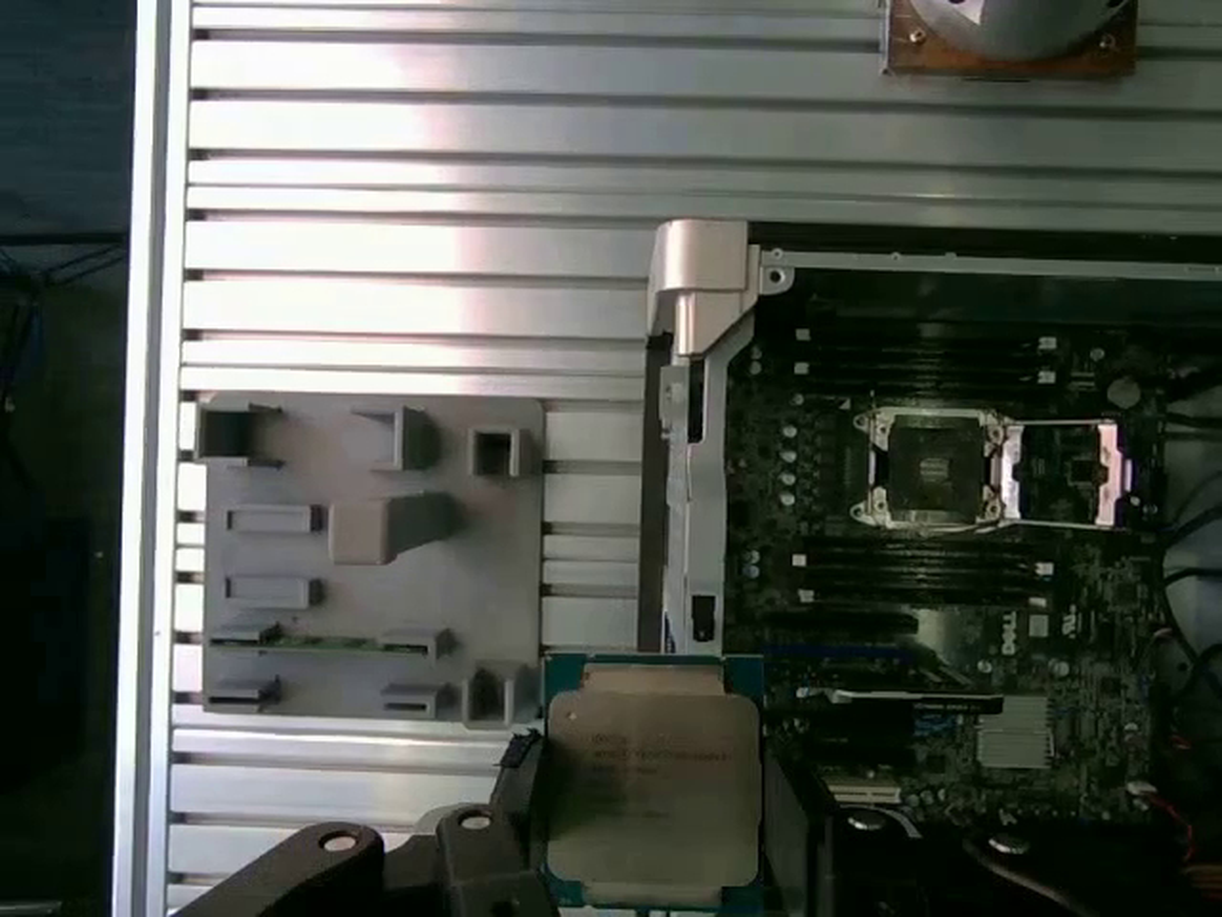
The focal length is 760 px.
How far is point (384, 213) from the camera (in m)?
0.493
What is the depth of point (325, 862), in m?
0.099
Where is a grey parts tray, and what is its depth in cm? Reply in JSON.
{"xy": [375, 524], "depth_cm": 34.7}
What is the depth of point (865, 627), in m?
0.466
